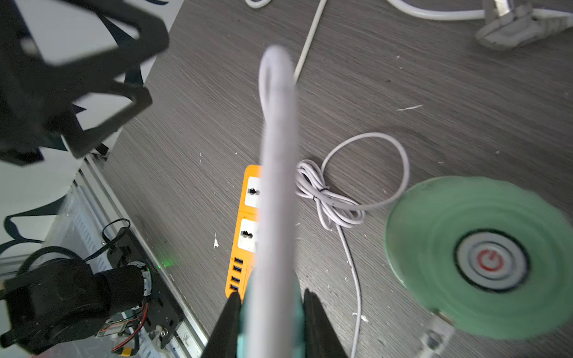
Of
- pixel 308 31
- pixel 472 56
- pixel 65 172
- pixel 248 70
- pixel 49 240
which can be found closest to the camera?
pixel 472 56

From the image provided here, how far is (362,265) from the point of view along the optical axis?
9.18 inches

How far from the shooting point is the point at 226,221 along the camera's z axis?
0.31m

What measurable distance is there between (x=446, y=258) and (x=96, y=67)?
0.20 meters

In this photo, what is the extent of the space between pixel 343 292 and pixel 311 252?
0.05 m

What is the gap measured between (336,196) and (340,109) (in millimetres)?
97

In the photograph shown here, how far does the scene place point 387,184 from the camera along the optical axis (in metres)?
0.23

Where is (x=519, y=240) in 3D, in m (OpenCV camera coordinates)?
(0.111, 0.027, 0.106)

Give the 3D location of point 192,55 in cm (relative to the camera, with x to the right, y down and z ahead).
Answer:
(-16.3, -19.7, 36.4)

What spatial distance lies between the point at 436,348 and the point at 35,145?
21.8cm

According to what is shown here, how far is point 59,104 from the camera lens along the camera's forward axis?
88 millimetres

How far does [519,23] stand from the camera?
0.19 metres

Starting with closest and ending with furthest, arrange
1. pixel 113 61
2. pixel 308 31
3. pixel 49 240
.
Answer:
pixel 113 61, pixel 308 31, pixel 49 240

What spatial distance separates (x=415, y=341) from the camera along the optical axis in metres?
0.21

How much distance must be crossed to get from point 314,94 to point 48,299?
0.38 meters

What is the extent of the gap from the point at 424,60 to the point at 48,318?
0.48 metres

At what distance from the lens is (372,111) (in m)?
0.25

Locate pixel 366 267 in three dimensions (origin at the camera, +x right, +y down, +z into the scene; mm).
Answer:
(85, 88, 232)

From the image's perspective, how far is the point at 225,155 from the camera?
318 millimetres

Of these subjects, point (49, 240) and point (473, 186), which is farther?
point (49, 240)

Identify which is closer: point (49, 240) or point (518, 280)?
point (518, 280)

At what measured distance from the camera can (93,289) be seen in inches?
10.38

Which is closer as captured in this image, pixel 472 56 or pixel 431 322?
pixel 431 322
